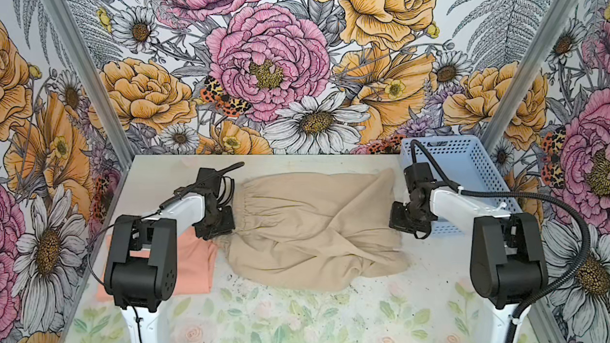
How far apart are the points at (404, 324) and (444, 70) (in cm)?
69.4
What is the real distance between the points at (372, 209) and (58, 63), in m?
0.911
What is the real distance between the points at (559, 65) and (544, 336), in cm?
66.4
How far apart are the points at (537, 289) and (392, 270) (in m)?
0.425
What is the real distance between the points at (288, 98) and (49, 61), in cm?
60.9
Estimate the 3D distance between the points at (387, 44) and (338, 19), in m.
0.156
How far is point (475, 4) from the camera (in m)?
0.903
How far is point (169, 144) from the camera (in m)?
1.241
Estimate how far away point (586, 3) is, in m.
0.835
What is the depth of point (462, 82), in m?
1.066
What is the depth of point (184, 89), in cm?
108.1
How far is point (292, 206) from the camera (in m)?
1.063
